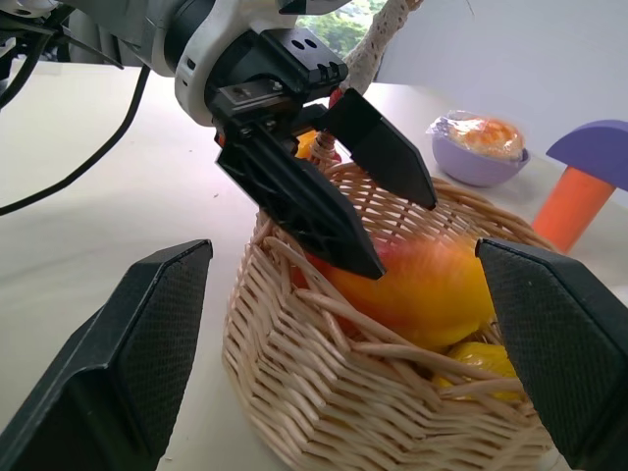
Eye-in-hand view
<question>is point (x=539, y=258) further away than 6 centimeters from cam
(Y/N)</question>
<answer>Y.</answer>
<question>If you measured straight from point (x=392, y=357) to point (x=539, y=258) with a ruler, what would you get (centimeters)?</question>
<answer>8.0 centimeters.</answer>
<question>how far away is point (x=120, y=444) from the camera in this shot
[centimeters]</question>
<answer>6.0 centimeters.</answer>
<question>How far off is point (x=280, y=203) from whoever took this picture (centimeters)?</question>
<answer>14.8 centimeters.</answer>
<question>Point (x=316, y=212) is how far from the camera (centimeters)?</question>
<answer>13.9 centimeters.</answer>
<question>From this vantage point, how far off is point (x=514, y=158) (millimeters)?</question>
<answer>506 millimeters.</answer>
